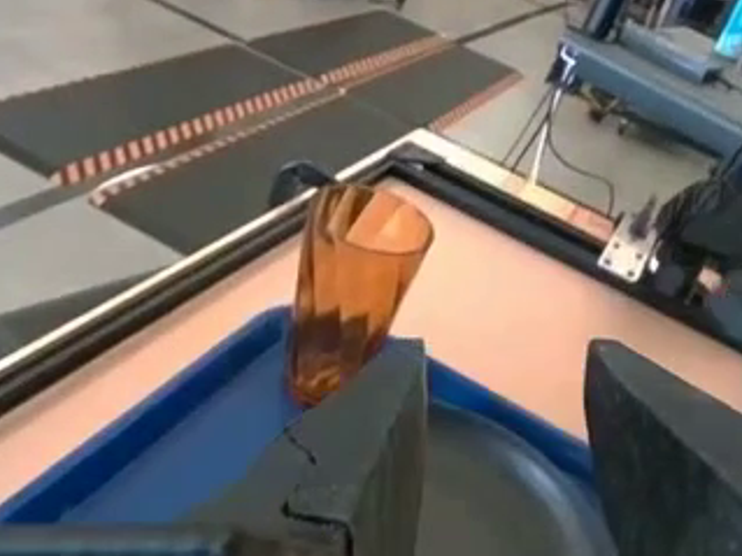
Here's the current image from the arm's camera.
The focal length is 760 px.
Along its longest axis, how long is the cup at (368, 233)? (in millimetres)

172mm

